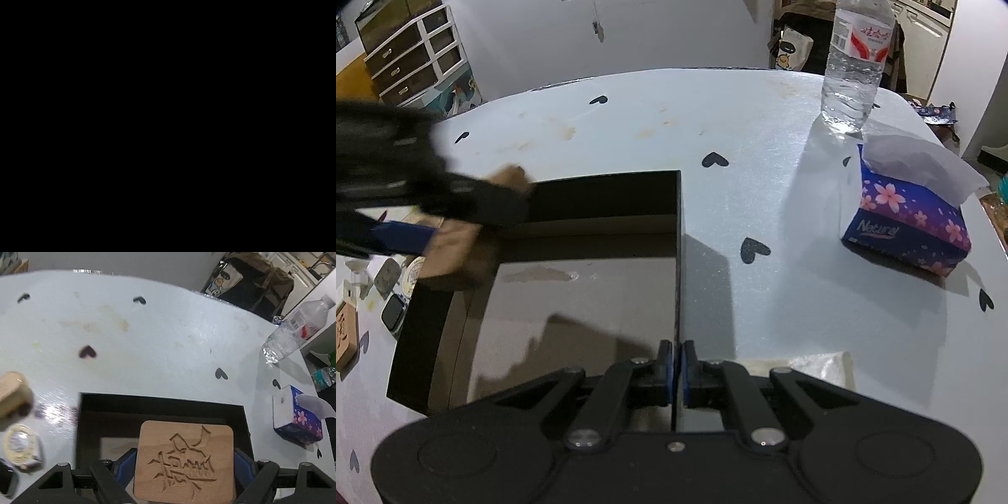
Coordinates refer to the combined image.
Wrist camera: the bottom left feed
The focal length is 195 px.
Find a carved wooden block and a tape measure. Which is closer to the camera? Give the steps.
Carved wooden block: pixel (184, 461), depth ≈ 13.4 cm
Tape measure: pixel (20, 446), depth ≈ 16.2 cm
Comparison: 13.4 < 16.2
Closer: carved wooden block
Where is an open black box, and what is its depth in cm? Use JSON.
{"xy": [159, 403], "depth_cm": 21.3}
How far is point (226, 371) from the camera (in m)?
0.36
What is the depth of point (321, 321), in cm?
30.6
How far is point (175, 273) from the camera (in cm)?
88.2
